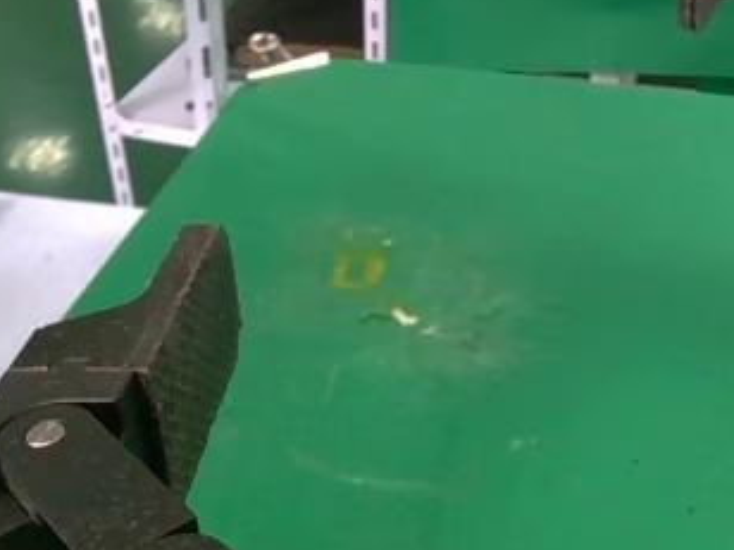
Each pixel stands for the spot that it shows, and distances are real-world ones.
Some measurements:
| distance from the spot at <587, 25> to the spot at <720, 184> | 0.68 metres |
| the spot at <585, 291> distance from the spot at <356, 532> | 0.23 metres |
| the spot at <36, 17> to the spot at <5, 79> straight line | 0.33 metres |
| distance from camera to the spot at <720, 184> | 0.75 metres |
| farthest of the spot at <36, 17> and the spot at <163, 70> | The spot at <36, 17> |
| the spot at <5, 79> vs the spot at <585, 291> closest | The spot at <585, 291> |
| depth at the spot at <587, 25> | 1.37 metres |
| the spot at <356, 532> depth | 0.51 metres |
